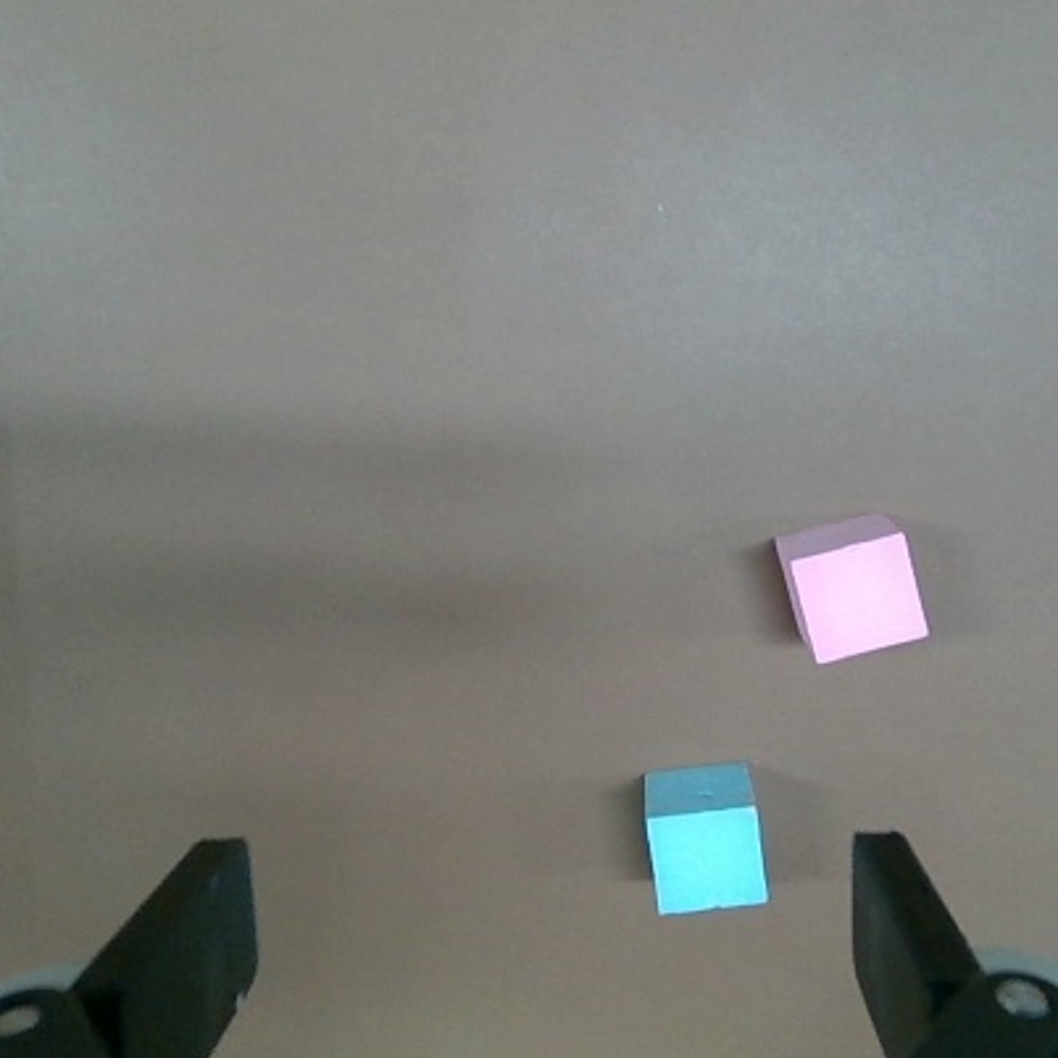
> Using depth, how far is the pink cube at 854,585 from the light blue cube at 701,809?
Straight line: 15.3 centimetres.
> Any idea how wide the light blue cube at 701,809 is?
About 6.0 centimetres across.
